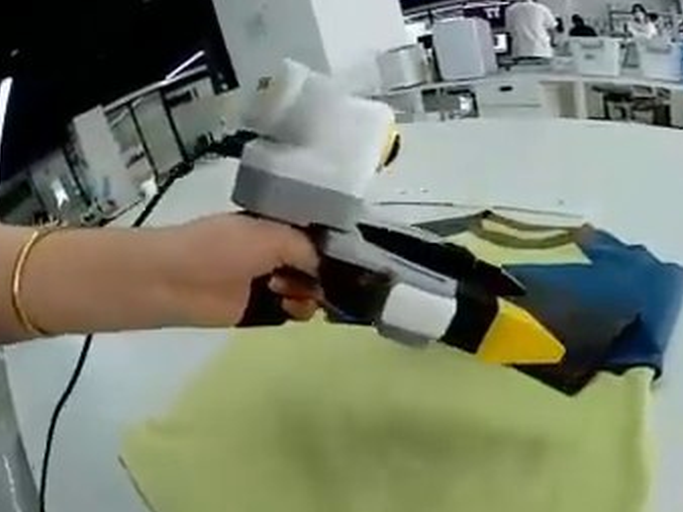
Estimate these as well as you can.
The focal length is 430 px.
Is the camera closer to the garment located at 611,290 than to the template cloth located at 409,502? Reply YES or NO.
NO
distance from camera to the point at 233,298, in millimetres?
Its depth is about 212 mm.
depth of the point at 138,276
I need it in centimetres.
About 18.8 cm.
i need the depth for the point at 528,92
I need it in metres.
I'd estimate 2.034 m.
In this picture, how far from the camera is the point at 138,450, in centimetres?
29.9 cm or so.
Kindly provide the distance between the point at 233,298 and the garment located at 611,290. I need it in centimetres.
Somewhere around 27.5 cm.
